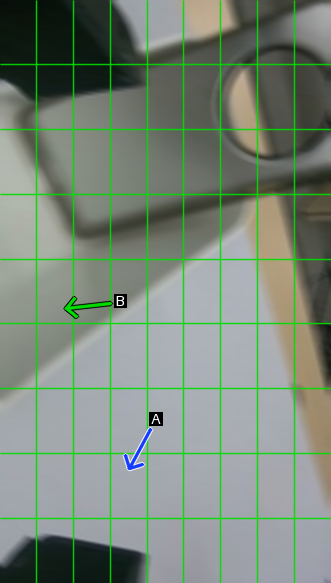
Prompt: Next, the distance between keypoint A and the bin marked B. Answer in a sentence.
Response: Taking depth into account, keypoint A and the bin marked B are 7 in apart.

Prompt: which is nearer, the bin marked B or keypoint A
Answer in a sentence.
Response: In the comparison between the bin marked B and keypoint A, the closer to the camera is the bin marked B.

